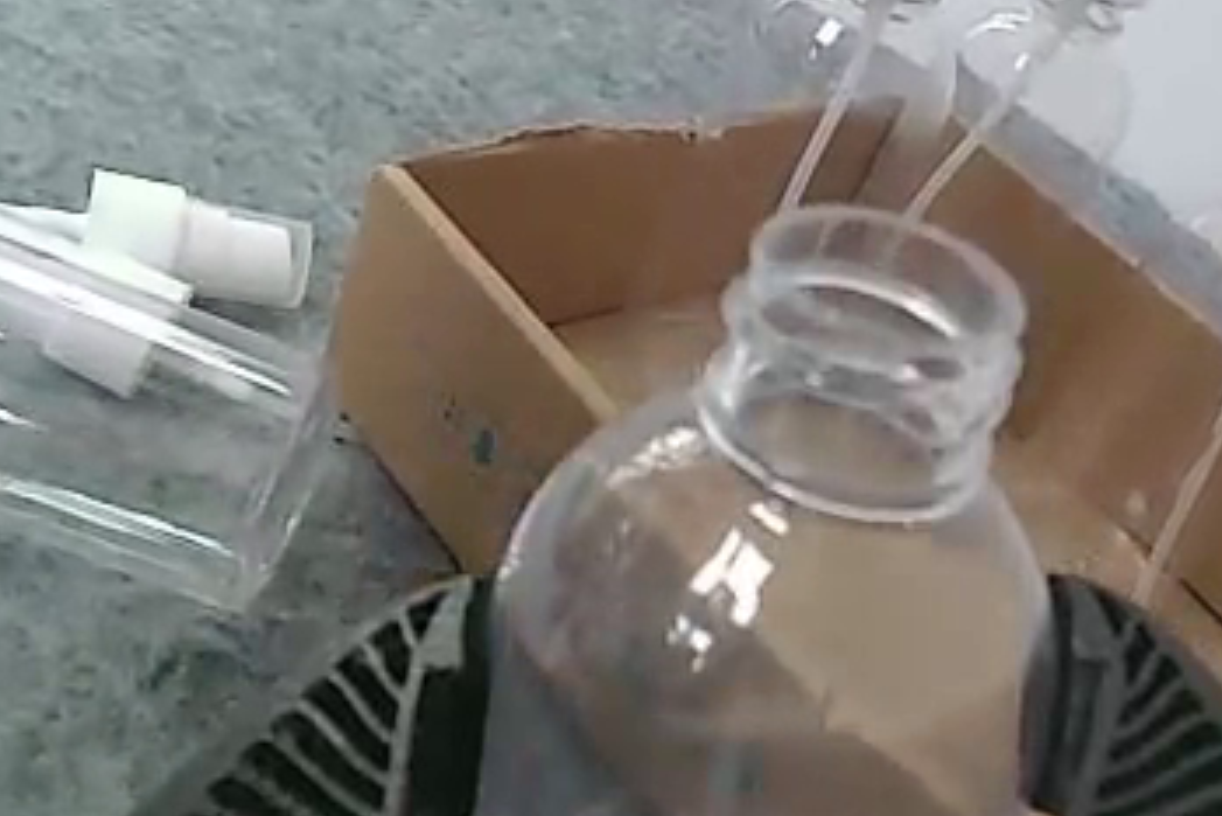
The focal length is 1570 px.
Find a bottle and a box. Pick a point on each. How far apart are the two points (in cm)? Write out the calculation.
Bottle: pixel (772, 600), depth ≈ 11.7 cm
Box: pixel (593, 274), depth ≈ 33.8 cm
Gap across the image ≈ 4.4 cm
Depth gap = 33.8 - 11.7 = 22.1 cm
Straight-line distance = √(gap across the image² + depth gap²) = √(4.4² + 22.1²) = 22.5 cm
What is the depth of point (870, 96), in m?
0.293
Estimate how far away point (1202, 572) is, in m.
0.344
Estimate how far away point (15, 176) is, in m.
0.321
